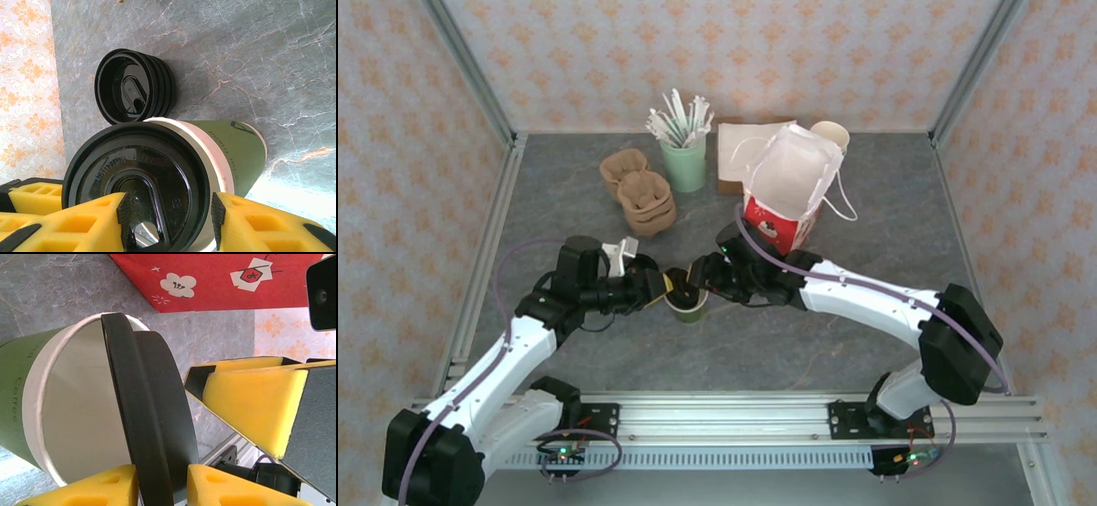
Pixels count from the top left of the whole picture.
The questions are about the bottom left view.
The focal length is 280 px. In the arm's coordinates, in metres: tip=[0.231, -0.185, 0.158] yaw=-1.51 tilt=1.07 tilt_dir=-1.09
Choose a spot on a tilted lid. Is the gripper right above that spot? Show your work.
Tilted lid: pixel (149, 408)
Where the gripper would land: (162, 477)
Offset right in the picture ~ -0.014 m
Offset up in the picture ~ 0.027 m
Picture right, in the arm's axes = (cos(yaw), sin(yaw)) = (cos(-1.51), sin(-1.51)) = (0.061, -0.998)
Picture up, in the arm's axes = (-sin(yaw), cos(yaw)) = (0.998, 0.061)
Move = offset right * picture right + offset up * picture up = -0.014 * (0.061, -0.998) + 0.027 * (0.998, 0.061) = (0.026, 0.016) m
New position = tip + move = (0.231, -0.185) + (0.026, 0.016) = (0.257, -0.169) m
Distance to move = sqrt(0.026**2 + 0.016**2) = 0.031 m
Lined up (within 0.02 m)? 0.031 >= 0.02, so no
